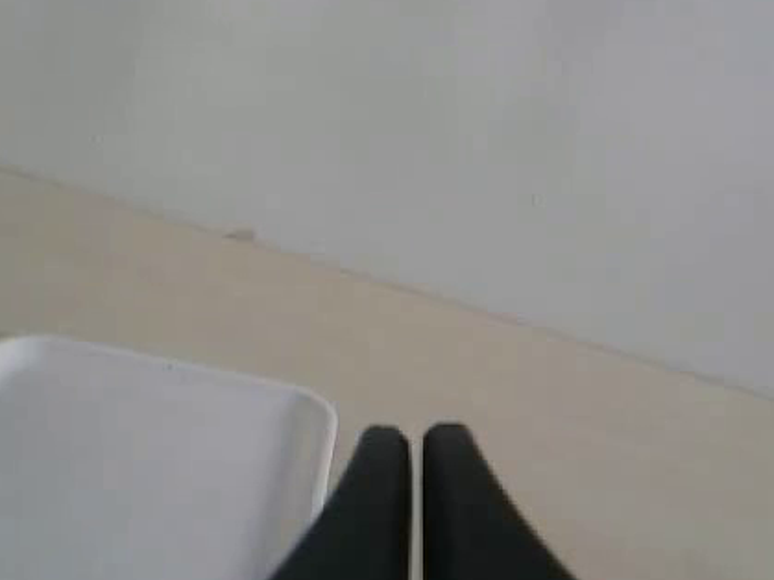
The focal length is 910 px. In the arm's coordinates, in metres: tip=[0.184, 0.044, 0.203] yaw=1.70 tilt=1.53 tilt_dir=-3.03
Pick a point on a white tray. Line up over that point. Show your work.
White tray: pixel (61, 525)
Where the gripper would land: below the picture
Offset right in the picture ≈ -0.105 m
Offset up in the picture ≈ 0.224 m
Picture right, in the arm's axes = (cos(yaw), sin(yaw)) = (cos(1.70), sin(1.70)) = (-0.129, 0.992)
Picture up, in the arm's axes = (-sin(yaw), cos(yaw)) = (-0.992, -0.129)
Move = offset right × picture right + offset up × picture up = -0.105 × (-0.129, 0.992) + 0.224 × (-0.992, -0.129) = (-0.209, -0.133) m
Target = tip + move = (0.184, 0.044) + (-0.209, -0.133) = (-0.025, -0.089) m
Length of the move = √((-0.209)² + (-0.133)²) = 0.248 m
Already lined up (within 0.02 m)? 0.248 ≥ 0.02, so no
